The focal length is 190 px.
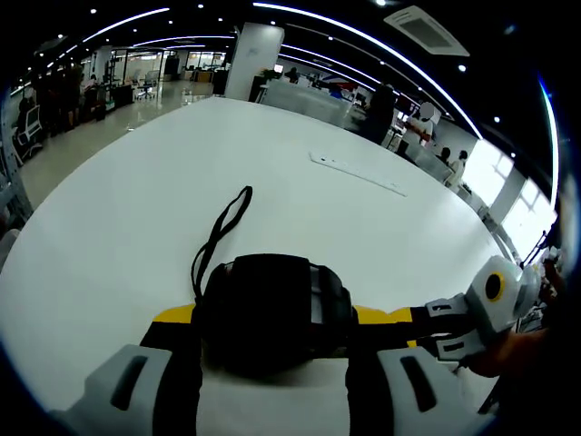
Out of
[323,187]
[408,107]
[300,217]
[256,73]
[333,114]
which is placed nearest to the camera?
[300,217]

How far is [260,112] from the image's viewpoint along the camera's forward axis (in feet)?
2.217

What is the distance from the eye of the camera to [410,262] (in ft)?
0.811

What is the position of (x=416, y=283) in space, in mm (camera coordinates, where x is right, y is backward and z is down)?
(191, -214, 89)

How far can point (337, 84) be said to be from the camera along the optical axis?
4.877 meters

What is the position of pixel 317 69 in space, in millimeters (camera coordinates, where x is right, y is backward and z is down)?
(1126, -4724, -4961)

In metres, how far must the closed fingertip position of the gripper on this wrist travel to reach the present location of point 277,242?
0.098

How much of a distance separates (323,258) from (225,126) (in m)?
0.418

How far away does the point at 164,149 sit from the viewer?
0.287 metres

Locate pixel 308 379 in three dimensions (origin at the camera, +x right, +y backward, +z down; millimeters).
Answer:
(20, -109, 121)

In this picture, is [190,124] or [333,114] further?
[333,114]

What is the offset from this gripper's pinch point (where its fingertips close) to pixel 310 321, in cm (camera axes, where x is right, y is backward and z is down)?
(0.8, 4.7, -1.9)

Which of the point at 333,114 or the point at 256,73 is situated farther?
the point at 256,73

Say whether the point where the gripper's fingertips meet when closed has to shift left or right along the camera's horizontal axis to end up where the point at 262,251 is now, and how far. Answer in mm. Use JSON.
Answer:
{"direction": "left", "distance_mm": 24}

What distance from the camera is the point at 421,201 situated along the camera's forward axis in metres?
0.484

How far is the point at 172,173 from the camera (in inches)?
9.58

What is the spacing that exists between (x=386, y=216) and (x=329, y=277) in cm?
29.7

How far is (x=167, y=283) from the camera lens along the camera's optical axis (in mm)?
135

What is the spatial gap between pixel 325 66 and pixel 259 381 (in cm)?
699.3

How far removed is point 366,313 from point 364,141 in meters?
0.952

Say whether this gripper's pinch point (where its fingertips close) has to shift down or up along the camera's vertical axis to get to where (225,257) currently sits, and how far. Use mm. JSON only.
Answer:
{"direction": "up", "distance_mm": 24}

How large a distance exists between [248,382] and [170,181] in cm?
25.2

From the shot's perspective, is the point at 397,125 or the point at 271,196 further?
the point at 397,125

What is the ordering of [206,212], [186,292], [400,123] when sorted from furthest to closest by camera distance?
1. [400,123]
2. [206,212]
3. [186,292]

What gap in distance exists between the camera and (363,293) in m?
0.183

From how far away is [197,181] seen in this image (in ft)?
0.802

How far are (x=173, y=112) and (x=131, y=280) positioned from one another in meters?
0.586
